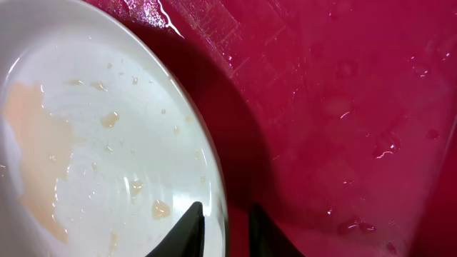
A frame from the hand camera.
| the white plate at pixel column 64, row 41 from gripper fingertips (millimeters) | 115 |
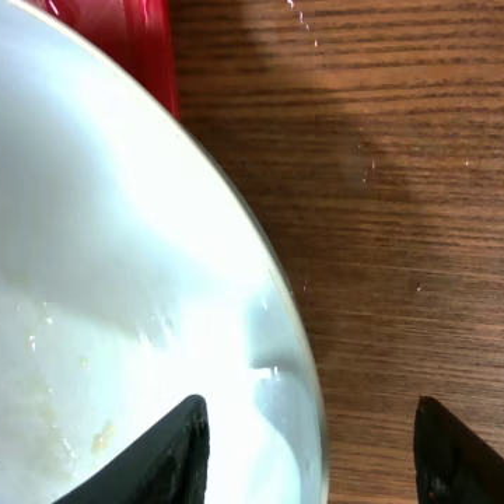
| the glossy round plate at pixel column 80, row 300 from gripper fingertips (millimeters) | 69 |
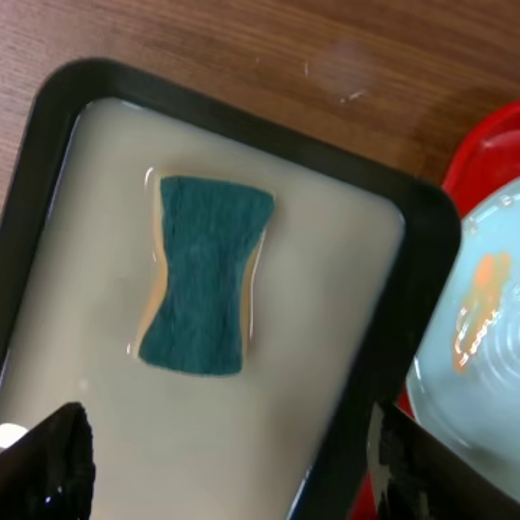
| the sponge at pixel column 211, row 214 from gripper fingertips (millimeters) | 122 |
